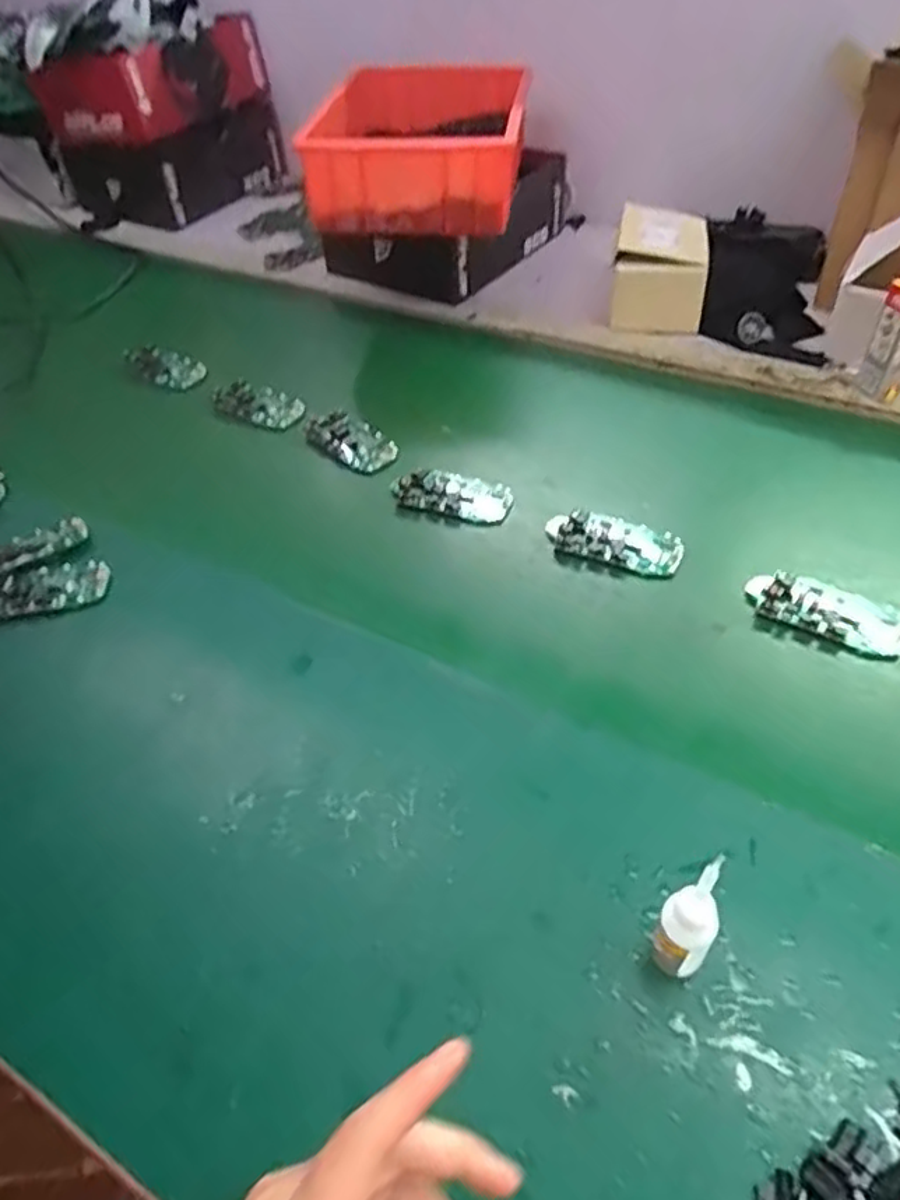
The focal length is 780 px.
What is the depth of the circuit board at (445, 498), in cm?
63.1
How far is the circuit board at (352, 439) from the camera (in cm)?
69.3
